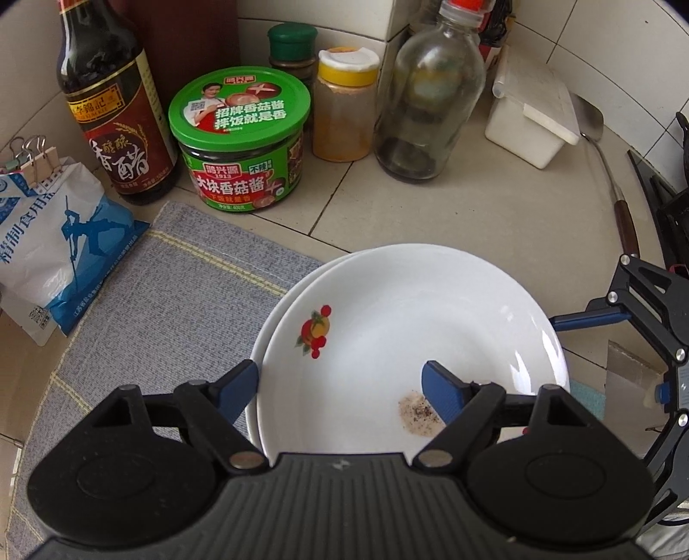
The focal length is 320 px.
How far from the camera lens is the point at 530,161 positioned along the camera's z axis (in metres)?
0.311

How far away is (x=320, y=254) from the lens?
23.2 centimetres

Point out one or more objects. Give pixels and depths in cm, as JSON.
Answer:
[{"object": "white plate", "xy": [409, 328], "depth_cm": 17.9}]

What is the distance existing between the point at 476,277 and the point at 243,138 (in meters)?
0.163

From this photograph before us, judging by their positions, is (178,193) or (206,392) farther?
(178,193)

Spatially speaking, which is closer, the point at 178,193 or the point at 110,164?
the point at 110,164

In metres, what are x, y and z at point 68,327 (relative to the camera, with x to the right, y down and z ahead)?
(-0.208, 0.030, 0.178)

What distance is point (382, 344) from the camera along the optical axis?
0.574 feet

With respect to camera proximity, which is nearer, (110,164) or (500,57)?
(110,164)

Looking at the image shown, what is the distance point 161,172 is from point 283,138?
115 millimetres

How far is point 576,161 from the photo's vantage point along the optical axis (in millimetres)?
344

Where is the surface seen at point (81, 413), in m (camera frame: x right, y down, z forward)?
(-0.184, 0.089, 0.158)

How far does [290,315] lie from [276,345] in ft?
0.055

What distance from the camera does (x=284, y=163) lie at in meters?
0.214

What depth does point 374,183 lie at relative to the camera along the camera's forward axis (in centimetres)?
26.8

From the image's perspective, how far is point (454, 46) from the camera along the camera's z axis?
0.160 m

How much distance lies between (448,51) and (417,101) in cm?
4.7

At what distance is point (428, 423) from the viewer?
6.48 inches
